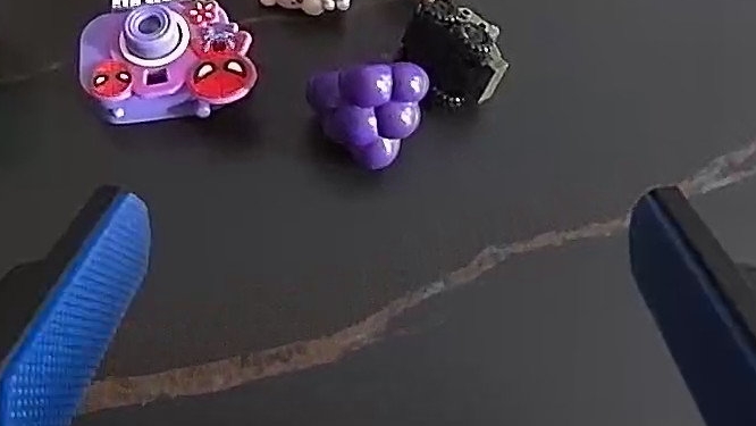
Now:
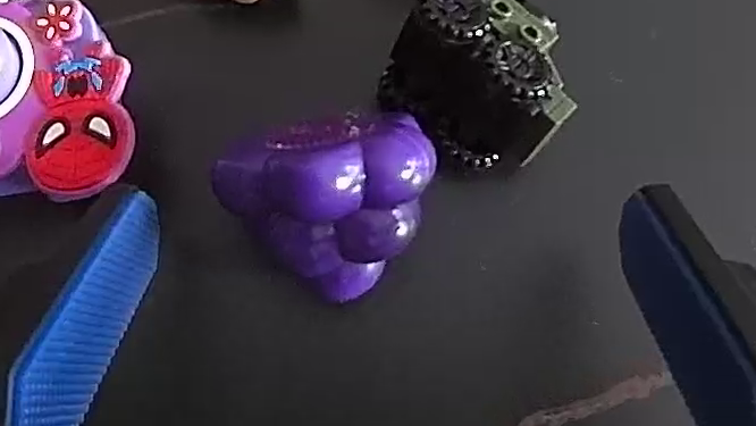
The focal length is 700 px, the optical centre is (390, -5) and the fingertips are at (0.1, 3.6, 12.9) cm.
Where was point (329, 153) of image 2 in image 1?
[374, 67]
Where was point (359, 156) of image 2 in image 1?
[389, 71]
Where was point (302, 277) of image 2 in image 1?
[355, 148]
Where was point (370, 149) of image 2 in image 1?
[395, 68]
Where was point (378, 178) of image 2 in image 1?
[399, 84]
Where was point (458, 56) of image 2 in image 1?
[440, 32]
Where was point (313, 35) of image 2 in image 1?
[351, 39]
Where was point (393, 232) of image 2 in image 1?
[406, 120]
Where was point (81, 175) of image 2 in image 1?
[225, 91]
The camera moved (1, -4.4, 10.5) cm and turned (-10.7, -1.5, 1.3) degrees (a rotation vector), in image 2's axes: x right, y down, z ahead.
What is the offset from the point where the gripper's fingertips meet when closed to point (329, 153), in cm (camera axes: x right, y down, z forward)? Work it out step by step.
In image 1: (374, 67)
Lens distortion: small
With the camera's turn undone = (374, 67) rotated by (10.7, 1.5, -1.3) degrees = (393, -64)
Disparity in y = -64 - 153 = -217 px
Pixels from centre = -64 - (-5) = -59 px
Depth = (focal length * move down - pixels from centre * move ahead) / disparity = (700 * (-4.4) - (-59) * 10.5) / (-217) = (-3080 - (-619.5)) / (-217) = -2460.5 / (-217) = 11.3 cm
Right of the camera = (x - centre x) * depth / focal length = (329 - 390) * 11.3 / 700 = -1.0 cm
Down from the camera = (y - centre y) * depth / focal length = (153 - (-5)) * 11.3 / 700 = 2.6 cm
From the fingertips = (right, down, depth) - fingertips = (-1.0, 2.6, 11.3) - (0.1, 3.6, 12.9) = (-1.1, -1.0, -1.6) cm
Between the fingers? maybe
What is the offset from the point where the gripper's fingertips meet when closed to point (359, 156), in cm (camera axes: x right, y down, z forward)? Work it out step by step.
In image 1: (389, 71)
Lens distortion: small
With the camera's turn undone = (389, 71) rotated by (10.7, 1.5, -1.3) degrees = (408, -60)
Disparity in y = -60 - 156 = -216 px
Pixels from centre = -60 - (-5) = -55 px
Depth = (focal length * move down - pixels from centre * move ahead) / disparity = (700 * (-4.4) - (-55) * 10.5) / (-216) = (-3080 - (-577.5)) / (-216) = -2502.5 / (-216) = 11.6 cm
Right of the camera = (x - centre x) * depth / focal length = (359 - 390) * 11.6 / 700 = -0.5 cm
Down from the camera = (y - centre y) * depth / focal length = (156 - (-5)) * 11.6 / 700 = 2.7 cm
From the fingertips = (right, down, depth) - fingertips = (-0.5, 2.7, 11.6) - (0.1, 3.6, 12.9) = (-0.6, -0.9, -1.3) cm
Between the fingers? maybe
